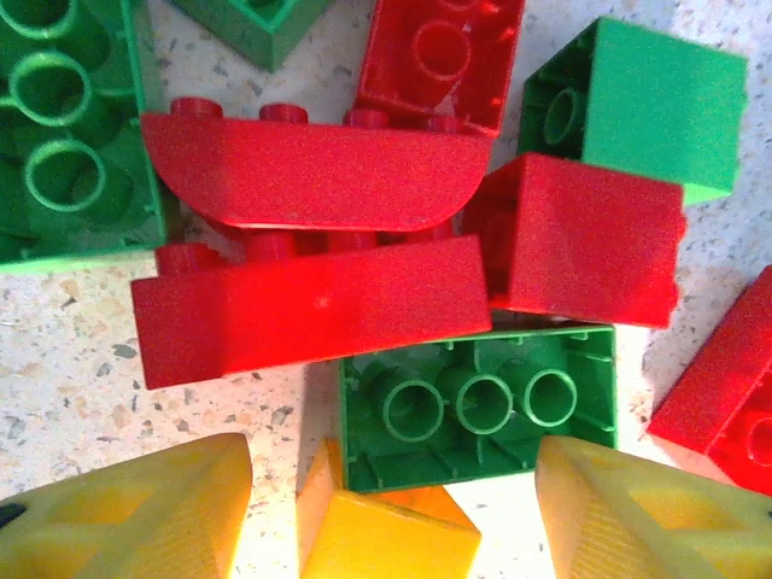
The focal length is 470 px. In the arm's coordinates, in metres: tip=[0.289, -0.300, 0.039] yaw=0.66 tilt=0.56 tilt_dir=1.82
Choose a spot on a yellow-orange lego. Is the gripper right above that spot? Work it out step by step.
Yellow-orange lego: pixel (380, 530)
Going straight down, the gripper lands at: (373, 435)
Offset right in the image ≈ -0.003 m
Offset up in the image ≈ -0.012 m
Image right, in the arm's axes = (cos(yaw), sin(yaw)) = (cos(0.66), sin(0.66)) = (0.790, 0.613)
Image up, in the arm's axes = (-sin(yaw), cos(yaw)) = (-0.613, 0.790)
Move = offset right × image right + offset up × image up = -0.003 × (0.790, 0.613) + (-0.012) × (-0.613, 0.790) = (0.005, -0.011) m
New position = tip + move = (0.289, -0.300) + (0.005, -0.011) = (0.294, -0.311) m
Length of the move = √(0.005² + (-0.011)²) = 0.012 m
Lined up (within 0.02 m)? 0.012 < 0.02, so yes
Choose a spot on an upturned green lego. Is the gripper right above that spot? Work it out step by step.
Upturned green lego: pixel (477, 410)
Going straight down, the gripper lands at: (373, 435)
Offset right in the image ≈ 0.023 m
Offset up in the image ≈ 0.006 m
Image right, in the arm's axes = (cos(yaw), sin(yaw)) = (cos(0.66), sin(0.66)) = (0.790, 0.613)
Image up, in the arm's axes = (-sin(yaw), cos(yaw)) = (-0.613, 0.790)
Move = offset right × image right + offset up × image up = 0.023 × (0.790, 0.613) + 0.006 × (-0.613, 0.790) = (0.014, 0.019) m
New position = tip + move = (0.289, -0.300) + (0.014, 0.019) = (0.303, -0.281) m
Length of the move = √(0.014² + 0.019²) = 0.024 m
Lined up (within 0.02 m)? 0.024 ≥ 0.02, so no
